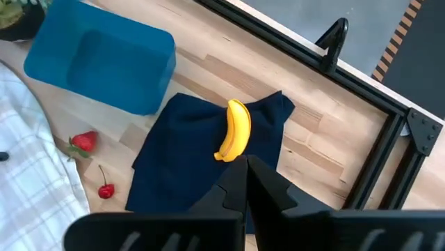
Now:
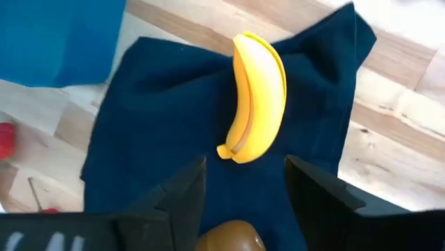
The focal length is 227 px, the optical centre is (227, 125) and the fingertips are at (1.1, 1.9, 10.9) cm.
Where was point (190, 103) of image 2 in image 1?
[204, 129]
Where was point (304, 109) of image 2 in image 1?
[259, 136]
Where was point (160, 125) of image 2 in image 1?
[186, 140]
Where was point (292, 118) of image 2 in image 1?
[253, 140]
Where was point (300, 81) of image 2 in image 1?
[258, 123]
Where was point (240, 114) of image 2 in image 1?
[228, 136]
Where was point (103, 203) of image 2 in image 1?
[145, 183]
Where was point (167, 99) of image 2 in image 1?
[193, 126]
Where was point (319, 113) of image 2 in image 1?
[266, 139]
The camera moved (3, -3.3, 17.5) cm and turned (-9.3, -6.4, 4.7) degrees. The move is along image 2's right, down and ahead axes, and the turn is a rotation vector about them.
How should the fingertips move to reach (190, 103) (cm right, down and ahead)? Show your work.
Match in image 1: (204, 129)
Lens distortion: small
With the camera's turn undone = (204, 129) rotated by (9.3, 6.4, -4.7) degrees = (228, 93)
Parallax in x = 228 - 190 = 38 px
Pixels from centre = 228 - 227 = 1 px
Depth = (focal length × move right - pixels from centre × move ahead) / parallax = (227 × 3 - 1 × 17.5) / 38 = (681 - 17.5) / 38 = 663.5 / 38 = 17.5 cm
Right of the camera = (x - centre x) × depth / focal length = (190 - 227) × 17.5 / 227 = -2.9 cm
Down from the camera = (y - centre y) × depth / focal length = (103 - 125) × 17.5 / 227 = -1.7 cm
Offset = (right, down, depth) - fingertips = (-2.9, -1.7, 17.5) - (1.1, 1.9, 10.9) = (-4.0, -3.6, 6.6) cm
Between the fingers? no
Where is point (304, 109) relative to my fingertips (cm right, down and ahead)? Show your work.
Match in image 1: (259, 136)
Lens distortion: small
With the camera's turn undone = (259, 136) rotated by (9.3, 6.4, -4.7) degrees = (285, 95)
Parallax in x = 285 - 304 = -19 px
Pixels from centre = 285 - 227 = 58 px
Depth = (focal length × move right - pixels from centre × move ahead) / parallax = (227 × 3 - 58 × 17.5) / (-19) = (681 - 1015) / (-19) = -334 / (-19) = 17.6 cm
Right of the camera = (x - centre x) × depth / focal length = (304 - 227) × 17.6 / 227 = 6.0 cm
Down from the camera = (y - centre y) × depth / focal length = (109 - 125) × 17.6 / 227 = -1.2 cm
Offset = (right, down, depth) - fingertips = (6.0, -1.2, 17.6) - (1.1, 1.9, 10.9) = (4.9, -3.1, 6.7) cm
Between the fingers? no
